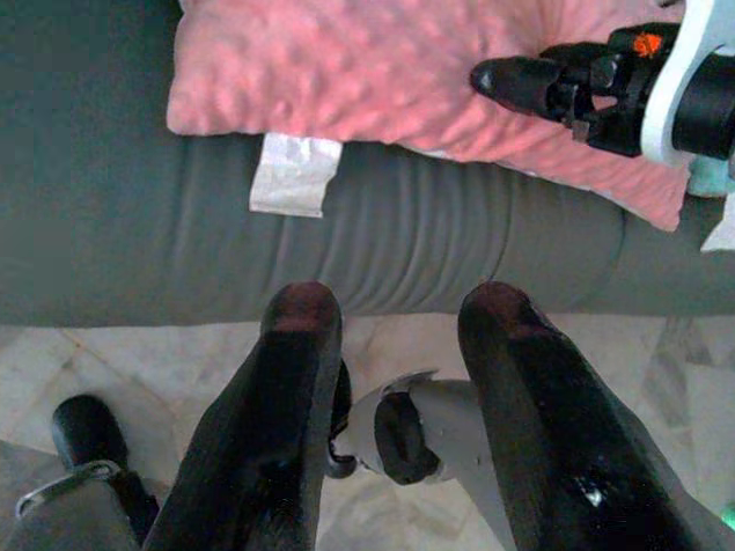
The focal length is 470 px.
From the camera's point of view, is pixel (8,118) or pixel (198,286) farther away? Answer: Pixel (198,286)
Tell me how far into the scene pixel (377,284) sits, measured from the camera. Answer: Approx. 339 mm
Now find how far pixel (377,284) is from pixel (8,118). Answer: Approx. 228 mm
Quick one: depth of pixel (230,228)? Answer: Approx. 274 mm
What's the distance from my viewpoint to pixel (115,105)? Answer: Approx. 240 mm
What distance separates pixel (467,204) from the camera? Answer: Approx. 344 mm
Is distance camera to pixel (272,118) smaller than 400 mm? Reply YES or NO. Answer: YES
